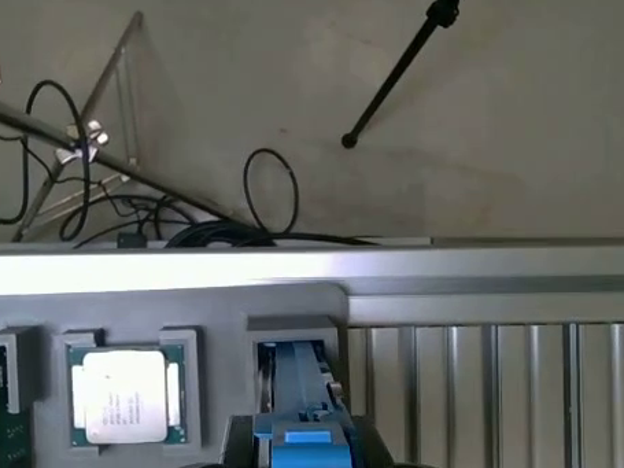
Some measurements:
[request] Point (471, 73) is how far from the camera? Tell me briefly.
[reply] About 114.7 cm from the camera.
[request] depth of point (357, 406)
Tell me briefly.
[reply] It's roughly 26.7 cm from the lens.
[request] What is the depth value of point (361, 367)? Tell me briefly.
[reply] It's 26.8 cm away.
